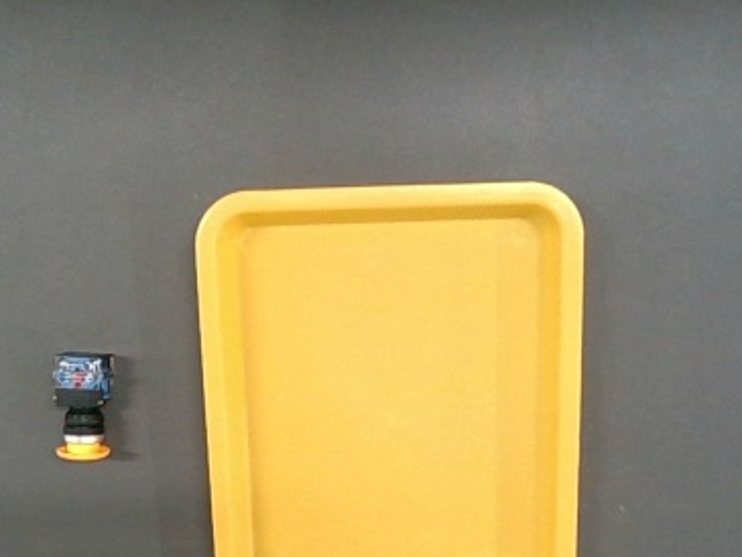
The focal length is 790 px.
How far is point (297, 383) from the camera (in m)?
0.586
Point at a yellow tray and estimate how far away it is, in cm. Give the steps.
Location: (391, 328)
Edges: (206, 412), (578, 412)
Span in pixels = 578 - 206 = 372 px
Real span ≈ 26.5 cm
Depth = focal length × real span / span in pixels = 790 × 26.5 / 372 = 56.3 cm
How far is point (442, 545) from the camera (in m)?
0.601
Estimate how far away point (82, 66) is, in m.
0.559
